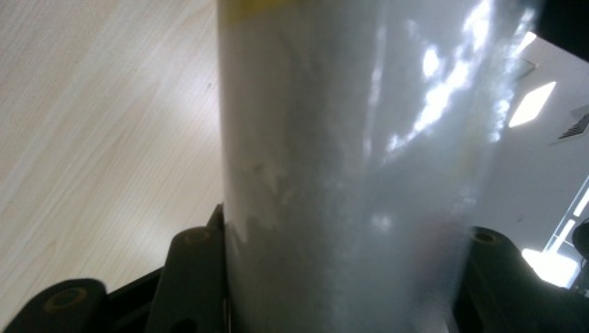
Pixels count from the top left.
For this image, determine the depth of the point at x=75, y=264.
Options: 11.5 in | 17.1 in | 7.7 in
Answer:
11.5 in
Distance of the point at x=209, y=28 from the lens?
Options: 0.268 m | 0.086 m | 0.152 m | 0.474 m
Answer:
0.268 m
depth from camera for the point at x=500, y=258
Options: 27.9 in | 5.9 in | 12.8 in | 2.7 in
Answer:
2.7 in
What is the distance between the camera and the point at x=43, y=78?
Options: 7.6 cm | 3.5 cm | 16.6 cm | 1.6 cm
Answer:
16.6 cm
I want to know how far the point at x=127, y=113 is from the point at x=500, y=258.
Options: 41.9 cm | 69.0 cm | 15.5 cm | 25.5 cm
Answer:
25.5 cm
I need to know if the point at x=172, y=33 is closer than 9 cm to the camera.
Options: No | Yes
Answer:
No
